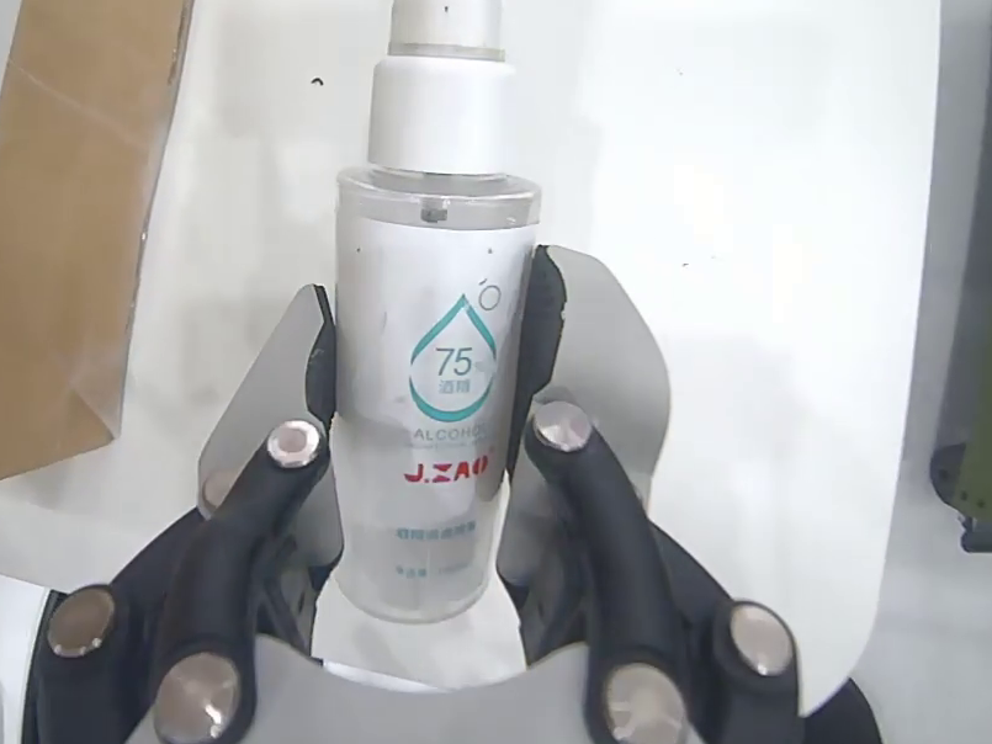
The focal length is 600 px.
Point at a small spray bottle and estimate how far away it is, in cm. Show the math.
Location: (438, 229)
Opposite edges: (337, 240), (531, 252)
Size in the image = sqrt((531 - 337)**2 + (252 - 240)**2) = 194 px
True size ~ 3.6 cm
Distance from the camera = focal length * true size / size in the image = 600 * 3.6 / 194 = 11.1 cm
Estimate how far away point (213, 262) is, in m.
0.212
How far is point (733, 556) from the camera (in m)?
0.177
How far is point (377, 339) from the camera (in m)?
0.110
